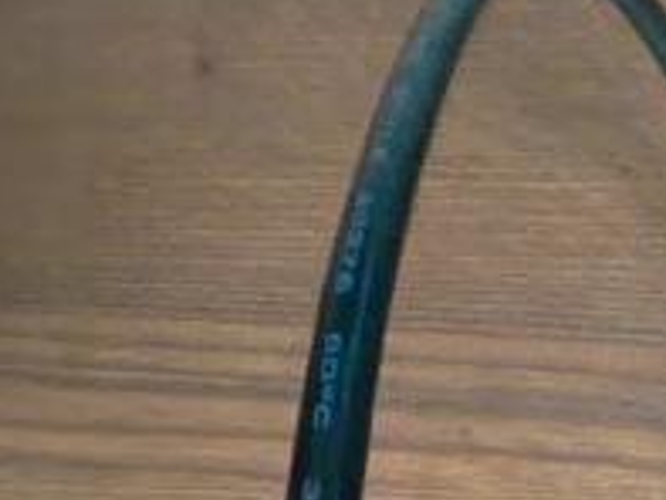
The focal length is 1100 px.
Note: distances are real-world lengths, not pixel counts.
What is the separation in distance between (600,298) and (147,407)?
0.360ft

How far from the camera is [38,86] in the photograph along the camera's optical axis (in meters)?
0.288

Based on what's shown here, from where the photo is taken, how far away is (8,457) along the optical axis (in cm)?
25.9

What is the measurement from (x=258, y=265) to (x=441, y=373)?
0.051 metres

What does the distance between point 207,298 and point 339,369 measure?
0.579 ft

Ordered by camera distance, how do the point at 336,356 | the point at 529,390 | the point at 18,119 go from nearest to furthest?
the point at 336,356 < the point at 529,390 < the point at 18,119

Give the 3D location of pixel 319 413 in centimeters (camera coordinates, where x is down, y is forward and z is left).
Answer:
(1.4, 9.1, 0.1)

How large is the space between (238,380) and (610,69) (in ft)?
0.388

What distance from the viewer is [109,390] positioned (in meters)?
0.262

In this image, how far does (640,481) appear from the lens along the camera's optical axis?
0.802 ft

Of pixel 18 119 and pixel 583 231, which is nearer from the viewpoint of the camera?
pixel 583 231

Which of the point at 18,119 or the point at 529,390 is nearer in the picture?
the point at 529,390

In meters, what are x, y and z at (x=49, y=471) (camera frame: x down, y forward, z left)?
(0.053, 0.258, 0.068)

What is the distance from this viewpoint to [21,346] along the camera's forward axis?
268 mm

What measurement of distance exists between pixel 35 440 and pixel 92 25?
0.361 feet

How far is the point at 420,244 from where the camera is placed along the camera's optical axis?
0.265 meters

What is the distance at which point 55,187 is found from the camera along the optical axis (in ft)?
0.916

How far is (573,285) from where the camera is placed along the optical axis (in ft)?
0.850

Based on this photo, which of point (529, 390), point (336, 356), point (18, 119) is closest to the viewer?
point (336, 356)

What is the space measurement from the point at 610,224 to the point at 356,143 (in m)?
0.064

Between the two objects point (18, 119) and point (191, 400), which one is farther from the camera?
point (18, 119)

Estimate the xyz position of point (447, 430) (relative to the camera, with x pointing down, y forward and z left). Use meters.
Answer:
(0.042, 0.252, -0.026)

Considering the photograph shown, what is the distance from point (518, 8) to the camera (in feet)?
0.924
